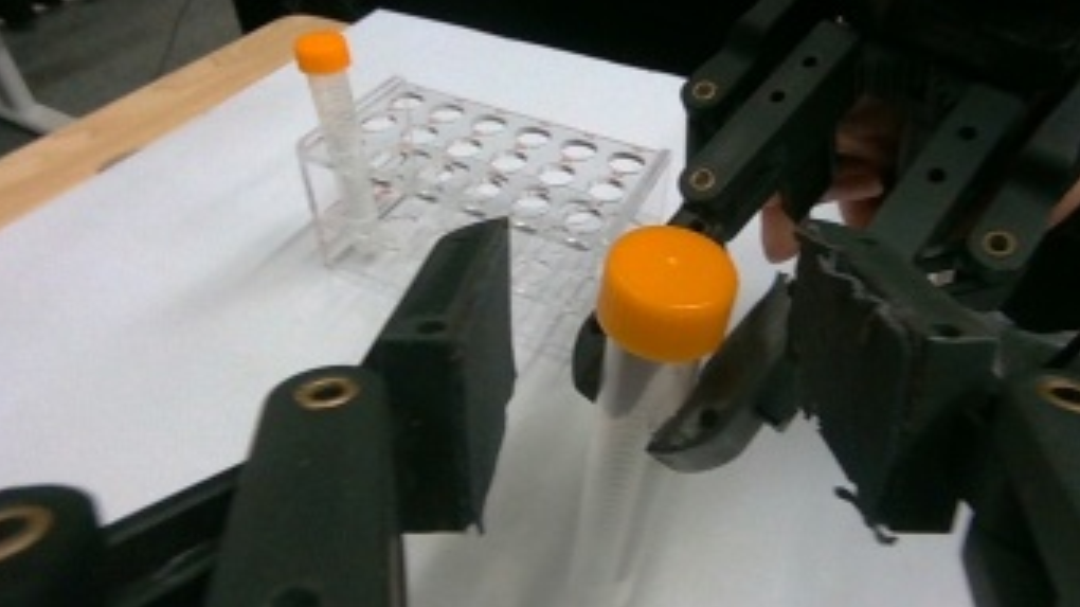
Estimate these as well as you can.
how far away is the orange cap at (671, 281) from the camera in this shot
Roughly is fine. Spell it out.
one hundred five millimetres
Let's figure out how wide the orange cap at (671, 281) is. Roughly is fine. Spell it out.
nineteen millimetres
